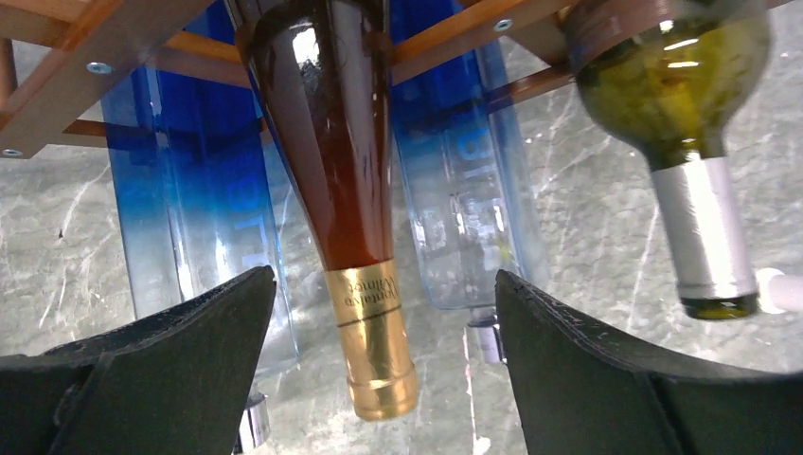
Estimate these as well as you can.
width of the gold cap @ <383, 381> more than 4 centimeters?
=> No.
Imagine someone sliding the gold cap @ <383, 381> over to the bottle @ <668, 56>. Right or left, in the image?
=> right
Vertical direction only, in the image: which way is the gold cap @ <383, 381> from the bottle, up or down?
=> down
